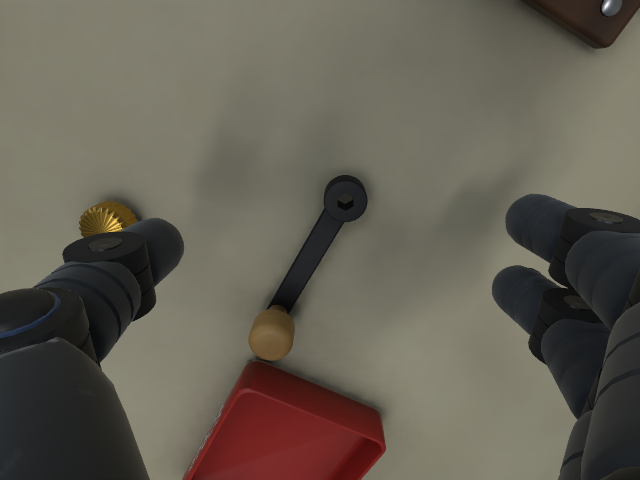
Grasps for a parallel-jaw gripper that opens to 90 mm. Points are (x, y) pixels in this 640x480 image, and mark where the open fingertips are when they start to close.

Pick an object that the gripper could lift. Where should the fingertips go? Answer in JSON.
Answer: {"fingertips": [[305, 199], [387, 192]]}

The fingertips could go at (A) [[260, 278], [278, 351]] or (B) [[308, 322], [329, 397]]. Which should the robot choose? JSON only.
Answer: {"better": "A", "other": "finger_hits_object"}

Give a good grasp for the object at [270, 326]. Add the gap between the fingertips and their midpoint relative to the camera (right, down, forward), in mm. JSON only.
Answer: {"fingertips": [[239, 307], [313, 323]], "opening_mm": 47, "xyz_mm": [-27, 48, 241]}

